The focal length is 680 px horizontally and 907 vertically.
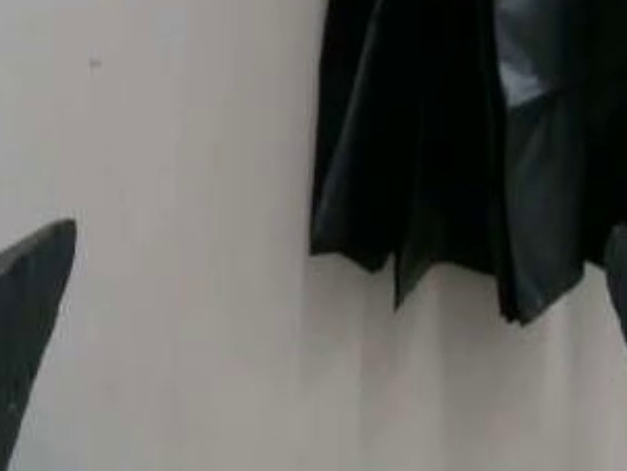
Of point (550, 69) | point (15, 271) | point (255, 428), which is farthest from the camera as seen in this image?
point (255, 428)

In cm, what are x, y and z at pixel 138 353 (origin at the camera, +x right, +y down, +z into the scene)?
(-13.4, 6.8, 51.0)

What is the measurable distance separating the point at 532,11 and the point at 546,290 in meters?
0.151

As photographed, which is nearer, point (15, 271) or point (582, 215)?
point (15, 271)

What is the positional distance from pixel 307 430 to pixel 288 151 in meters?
0.176

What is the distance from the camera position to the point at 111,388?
511mm

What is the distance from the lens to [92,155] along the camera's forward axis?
0.472m

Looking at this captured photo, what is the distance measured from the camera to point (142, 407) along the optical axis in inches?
20.47

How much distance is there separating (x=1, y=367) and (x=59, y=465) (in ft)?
1.512

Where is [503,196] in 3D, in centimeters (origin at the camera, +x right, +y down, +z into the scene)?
(12.8, -1.9, 46.7)

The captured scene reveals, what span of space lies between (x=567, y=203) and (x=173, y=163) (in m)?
0.287

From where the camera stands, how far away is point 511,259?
1.567 feet

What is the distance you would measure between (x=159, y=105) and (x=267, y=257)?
0.388 feet

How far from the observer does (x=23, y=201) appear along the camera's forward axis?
0.468 meters

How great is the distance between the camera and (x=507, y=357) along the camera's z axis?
1.929ft

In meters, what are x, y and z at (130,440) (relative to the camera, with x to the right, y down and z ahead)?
(-0.145, 0.121, 0.524)

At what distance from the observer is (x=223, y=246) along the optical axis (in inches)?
20.02

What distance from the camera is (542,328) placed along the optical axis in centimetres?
59.0

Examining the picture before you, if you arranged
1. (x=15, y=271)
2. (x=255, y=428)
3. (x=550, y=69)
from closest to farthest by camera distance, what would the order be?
(x=15, y=271) → (x=550, y=69) → (x=255, y=428)

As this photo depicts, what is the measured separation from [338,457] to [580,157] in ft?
0.856

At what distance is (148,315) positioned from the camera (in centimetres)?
50.6

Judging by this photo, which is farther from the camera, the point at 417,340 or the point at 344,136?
the point at 417,340

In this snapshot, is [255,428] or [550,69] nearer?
[550,69]
